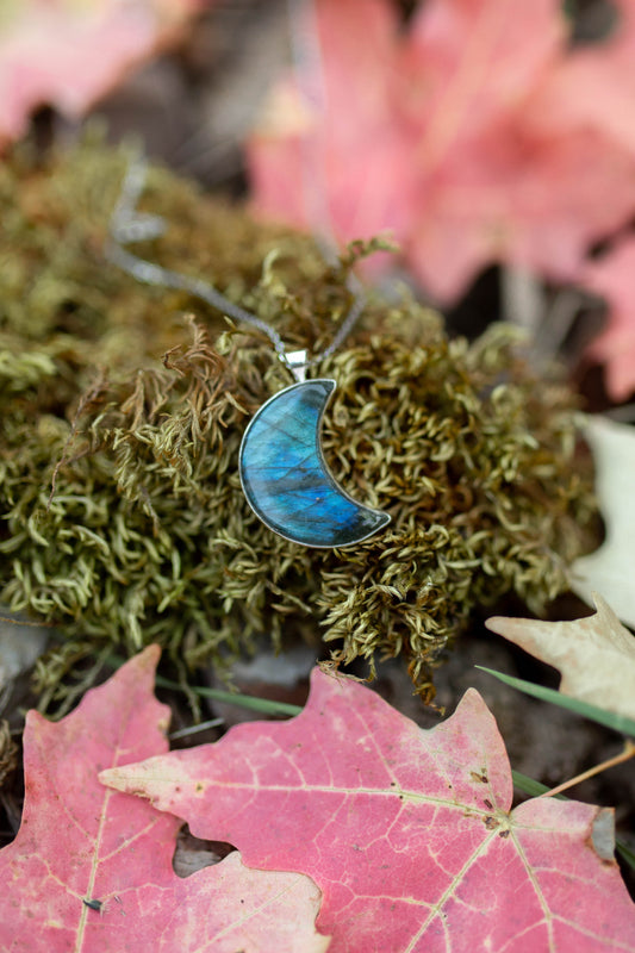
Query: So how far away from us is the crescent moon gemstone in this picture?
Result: 0.14 meters
